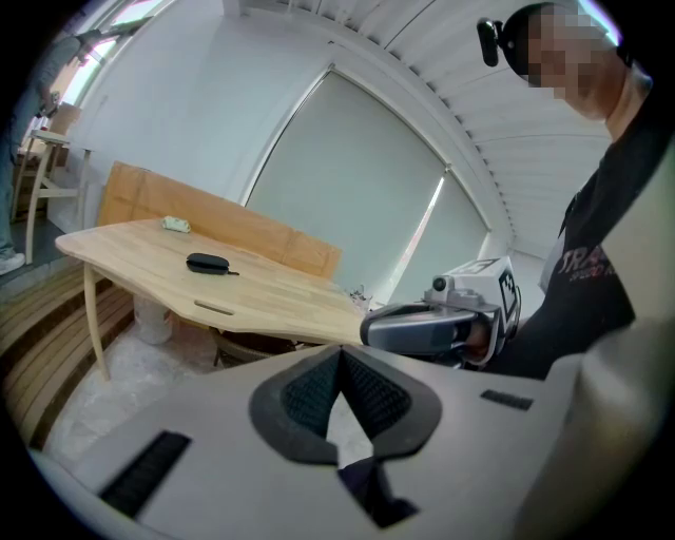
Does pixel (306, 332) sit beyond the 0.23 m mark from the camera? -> yes
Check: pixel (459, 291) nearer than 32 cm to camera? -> yes
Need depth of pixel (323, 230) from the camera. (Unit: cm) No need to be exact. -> 134 cm, roughly.
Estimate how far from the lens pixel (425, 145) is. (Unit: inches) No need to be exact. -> Its depth is about 54 in.
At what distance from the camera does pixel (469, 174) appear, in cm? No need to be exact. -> It's 150 cm away.
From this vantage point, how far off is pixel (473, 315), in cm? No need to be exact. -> The camera is 12 cm from pixel (473, 315).
